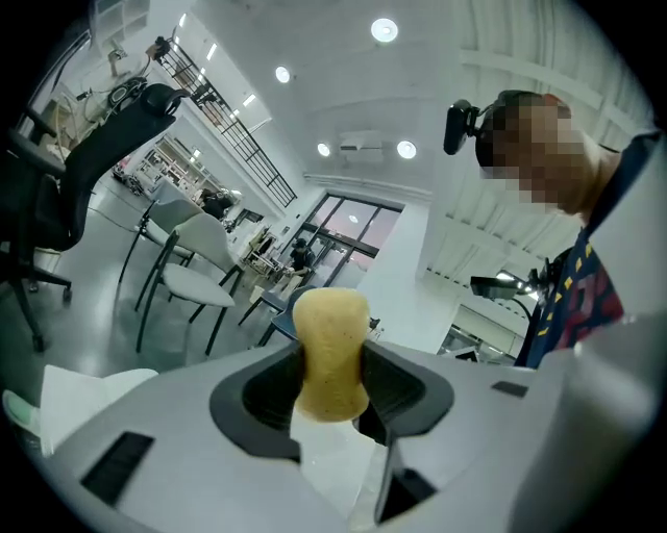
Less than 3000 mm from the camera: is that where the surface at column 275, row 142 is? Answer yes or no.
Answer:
no
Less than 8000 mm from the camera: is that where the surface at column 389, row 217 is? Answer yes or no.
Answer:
yes
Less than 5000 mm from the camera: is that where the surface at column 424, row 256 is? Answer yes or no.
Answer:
yes
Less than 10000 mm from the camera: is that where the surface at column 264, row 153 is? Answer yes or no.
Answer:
yes
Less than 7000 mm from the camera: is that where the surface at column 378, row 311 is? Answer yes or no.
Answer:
yes
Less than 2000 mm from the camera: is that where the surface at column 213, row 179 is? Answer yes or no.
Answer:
no
